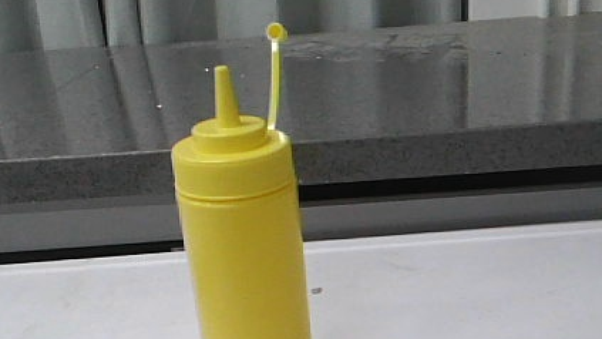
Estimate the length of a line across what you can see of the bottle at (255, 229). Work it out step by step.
Real size ≈ 6.0 cm
Endpoints: (184, 236), (300, 226)
Size in the image = √((300 − 184)² + (236 − 226)²) = 116 px
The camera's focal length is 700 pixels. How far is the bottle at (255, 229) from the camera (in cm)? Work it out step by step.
Distance = focal length × real size / size in the image = 700 × 6.0 / 116 = 36.2 cm
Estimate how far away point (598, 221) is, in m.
0.617
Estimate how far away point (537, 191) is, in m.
0.614
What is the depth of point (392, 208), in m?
0.621
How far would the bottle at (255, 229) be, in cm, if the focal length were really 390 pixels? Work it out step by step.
Distance = focal length × real size / size in the image = 390 × 6.0 / 116 = 20.2 cm
